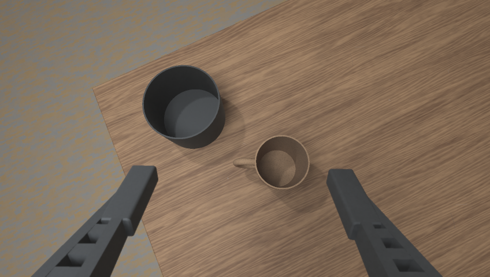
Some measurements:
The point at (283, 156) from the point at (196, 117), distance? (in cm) 16.3 cm
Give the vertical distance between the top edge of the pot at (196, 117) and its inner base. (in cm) 8.4 cm
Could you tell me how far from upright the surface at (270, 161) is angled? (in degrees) 90°
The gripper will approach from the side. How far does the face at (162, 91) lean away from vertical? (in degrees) 1°
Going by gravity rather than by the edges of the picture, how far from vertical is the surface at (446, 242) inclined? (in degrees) 90°
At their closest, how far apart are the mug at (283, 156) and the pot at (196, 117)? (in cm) 5.5 cm
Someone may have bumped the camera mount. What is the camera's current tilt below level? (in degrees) 78°
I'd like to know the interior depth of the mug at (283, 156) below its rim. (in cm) 8.6 cm
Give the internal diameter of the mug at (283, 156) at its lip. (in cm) 7.0 cm
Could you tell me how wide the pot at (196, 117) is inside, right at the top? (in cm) 10.8 cm
